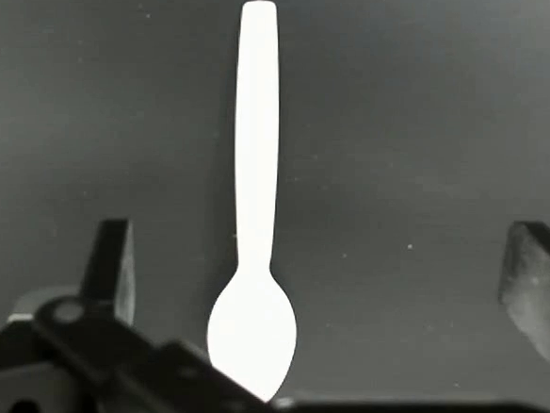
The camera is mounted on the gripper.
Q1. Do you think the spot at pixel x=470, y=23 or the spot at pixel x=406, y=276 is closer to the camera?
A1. the spot at pixel x=470, y=23

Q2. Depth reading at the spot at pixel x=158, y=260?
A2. 24.3 cm

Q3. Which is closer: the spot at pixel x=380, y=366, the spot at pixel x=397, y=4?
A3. the spot at pixel x=397, y=4

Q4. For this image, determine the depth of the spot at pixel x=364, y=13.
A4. 21.2 cm

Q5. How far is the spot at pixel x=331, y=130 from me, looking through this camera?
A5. 22.9 cm

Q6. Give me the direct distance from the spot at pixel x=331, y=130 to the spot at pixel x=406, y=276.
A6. 6.6 cm

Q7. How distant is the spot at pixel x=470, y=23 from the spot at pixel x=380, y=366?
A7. 13.4 cm

